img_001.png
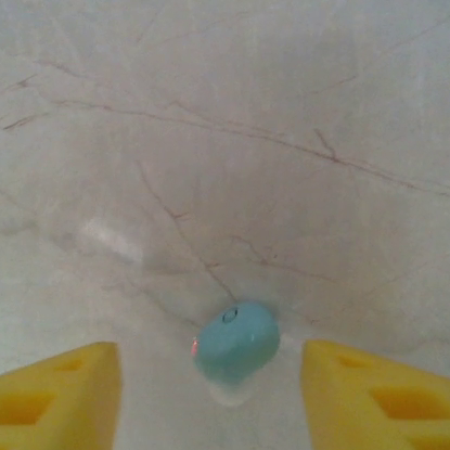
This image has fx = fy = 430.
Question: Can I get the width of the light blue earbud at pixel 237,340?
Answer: Around 0.022 m across.

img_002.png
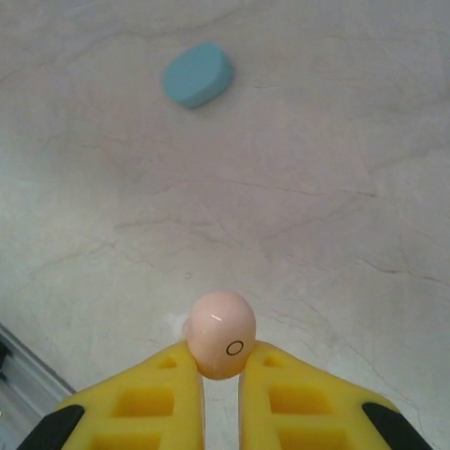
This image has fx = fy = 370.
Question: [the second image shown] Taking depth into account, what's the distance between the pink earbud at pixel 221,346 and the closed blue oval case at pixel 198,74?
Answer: 0.270 m or so.

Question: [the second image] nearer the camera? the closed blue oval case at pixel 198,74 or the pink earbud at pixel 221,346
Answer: The pink earbud, it seems.

